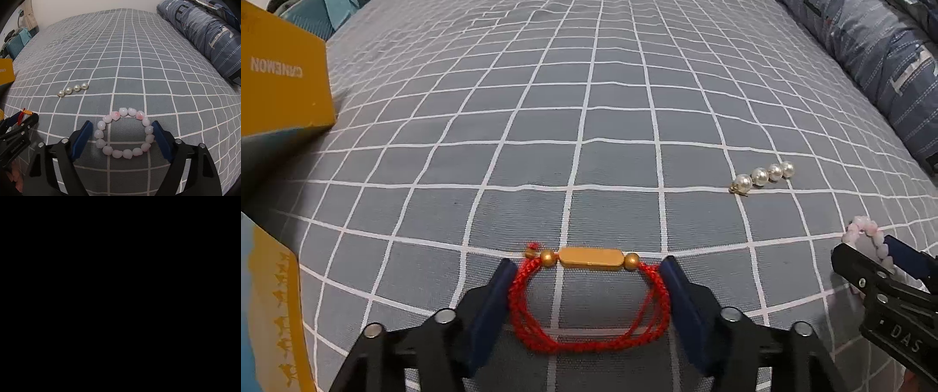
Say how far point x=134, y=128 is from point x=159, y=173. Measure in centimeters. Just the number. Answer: 7.2
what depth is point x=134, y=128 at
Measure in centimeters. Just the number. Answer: 11.6
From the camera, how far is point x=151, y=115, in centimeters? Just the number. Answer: 12.6
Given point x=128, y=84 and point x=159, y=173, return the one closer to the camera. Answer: point x=159, y=173
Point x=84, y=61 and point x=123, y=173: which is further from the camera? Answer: point x=84, y=61
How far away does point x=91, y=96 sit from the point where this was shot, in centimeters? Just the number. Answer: 14.3
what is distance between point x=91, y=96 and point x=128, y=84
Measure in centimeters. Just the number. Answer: 6.5
